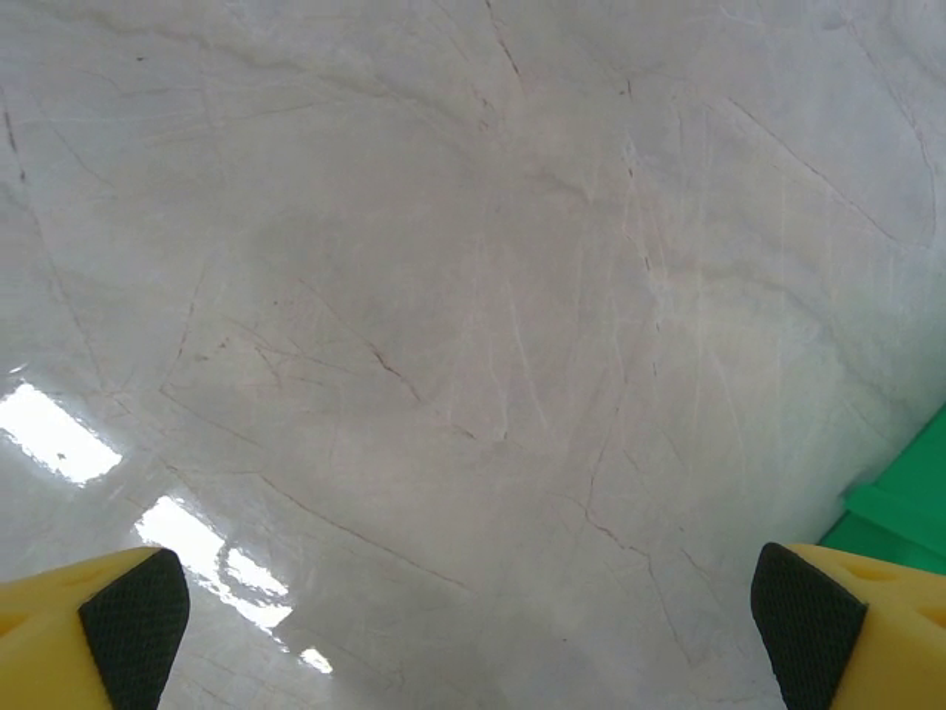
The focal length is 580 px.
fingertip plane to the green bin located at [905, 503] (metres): 0.106
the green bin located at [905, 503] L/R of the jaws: right
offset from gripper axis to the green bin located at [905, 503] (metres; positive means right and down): [0.169, 0.076]
